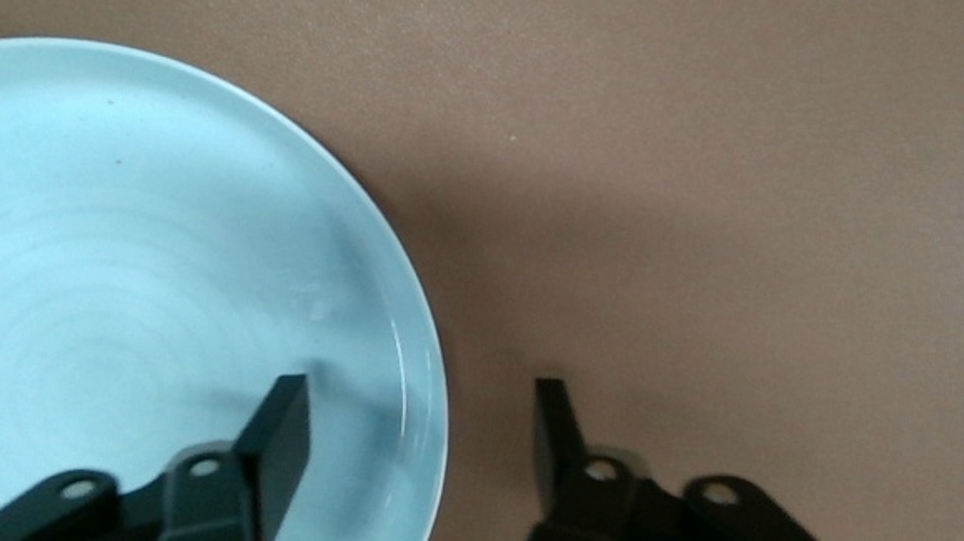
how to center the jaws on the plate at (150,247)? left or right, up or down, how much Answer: 2.7 inches to the left, 1.7 inches up
